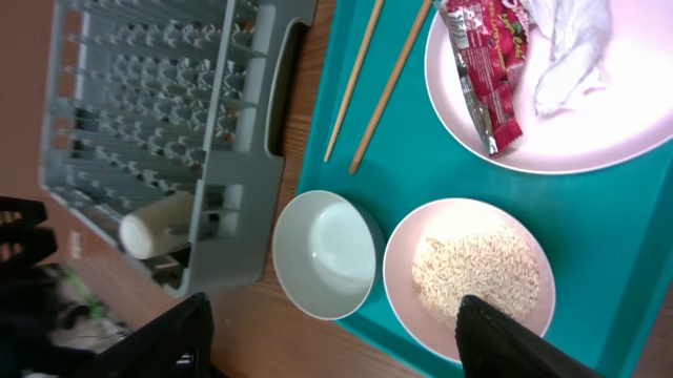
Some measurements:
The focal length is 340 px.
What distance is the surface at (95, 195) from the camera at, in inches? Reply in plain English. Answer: In camera coordinates, the surface at (95, 195) has a depth of 23.3 inches.
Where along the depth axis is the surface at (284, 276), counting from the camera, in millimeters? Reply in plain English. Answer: From the lens, the surface at (284, 276) is about 351 millimeters away.
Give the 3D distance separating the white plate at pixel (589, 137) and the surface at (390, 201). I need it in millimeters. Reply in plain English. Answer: A string stretched from the white plate at pixel (589, 137) to the surface at (390, 201) would measure 163 millimeters.
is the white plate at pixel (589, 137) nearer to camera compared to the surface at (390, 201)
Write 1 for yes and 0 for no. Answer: 1
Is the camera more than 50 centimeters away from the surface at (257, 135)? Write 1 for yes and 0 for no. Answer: 0
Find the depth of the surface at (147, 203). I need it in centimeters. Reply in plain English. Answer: The distance between the lens and the surface at (147, 203) is 53.6 centimeters.
